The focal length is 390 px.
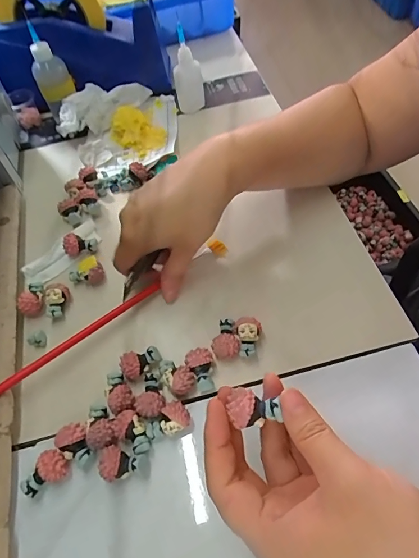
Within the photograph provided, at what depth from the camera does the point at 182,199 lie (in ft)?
0.91

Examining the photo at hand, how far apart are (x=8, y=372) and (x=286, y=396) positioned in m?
0.21

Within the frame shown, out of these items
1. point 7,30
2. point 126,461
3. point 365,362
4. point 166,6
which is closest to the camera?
point 126,461

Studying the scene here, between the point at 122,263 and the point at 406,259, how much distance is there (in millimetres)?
323

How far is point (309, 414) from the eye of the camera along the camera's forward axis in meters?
0.18

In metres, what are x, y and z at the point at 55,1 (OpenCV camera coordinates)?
(-0.175, -0.315, 0.443)

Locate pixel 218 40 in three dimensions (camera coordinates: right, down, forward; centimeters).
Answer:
(1.4, -34.9, 57.0)

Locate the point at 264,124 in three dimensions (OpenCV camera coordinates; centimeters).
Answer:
(4.6, -12.9, 32.5)

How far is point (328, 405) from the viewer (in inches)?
10.42

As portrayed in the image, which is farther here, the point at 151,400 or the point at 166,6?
the point at 166,6

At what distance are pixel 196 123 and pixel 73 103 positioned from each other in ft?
0.46

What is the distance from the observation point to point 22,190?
425mm

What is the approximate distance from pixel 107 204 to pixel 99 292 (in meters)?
0.11

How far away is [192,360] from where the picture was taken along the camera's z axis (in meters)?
0.27

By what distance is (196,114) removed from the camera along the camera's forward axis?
47.4 cm

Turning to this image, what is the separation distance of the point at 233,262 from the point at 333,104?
17.1 centimetres

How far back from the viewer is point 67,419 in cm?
28.2

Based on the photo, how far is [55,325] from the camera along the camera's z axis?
32.0 centimetres

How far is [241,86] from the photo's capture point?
49.6 centimetres

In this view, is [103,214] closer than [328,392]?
No

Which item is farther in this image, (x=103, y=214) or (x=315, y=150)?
(x=103, y=214)

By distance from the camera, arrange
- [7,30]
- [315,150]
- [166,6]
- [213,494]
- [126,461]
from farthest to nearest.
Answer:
1. [166,6]
2. [7,30]
3. [315,150]
4. [126,461]
5. [213,494]
